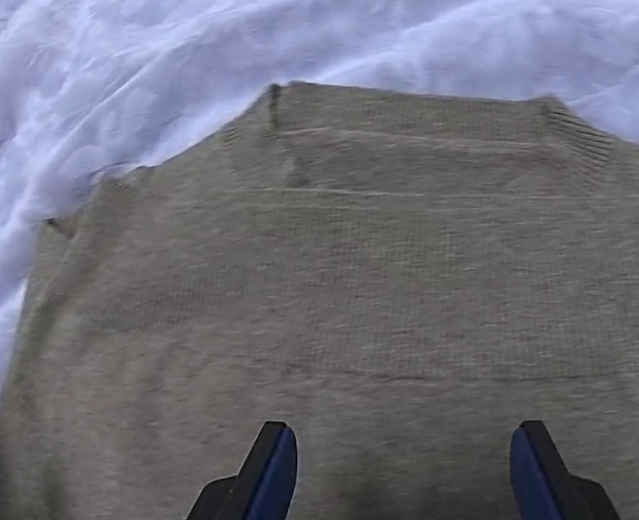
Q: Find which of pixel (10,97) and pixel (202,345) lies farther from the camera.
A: Pixel (10,97).
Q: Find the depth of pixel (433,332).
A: 0.199 metres.
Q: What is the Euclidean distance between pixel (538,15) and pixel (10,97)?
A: 0.417 metres.
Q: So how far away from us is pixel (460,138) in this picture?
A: 0.221 metres.
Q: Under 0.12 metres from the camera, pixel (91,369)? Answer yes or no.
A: No.
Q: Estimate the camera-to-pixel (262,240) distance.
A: 0.235 metres.
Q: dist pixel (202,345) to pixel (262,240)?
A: 0.054 metres.
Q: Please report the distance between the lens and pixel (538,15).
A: 0.219 metres.
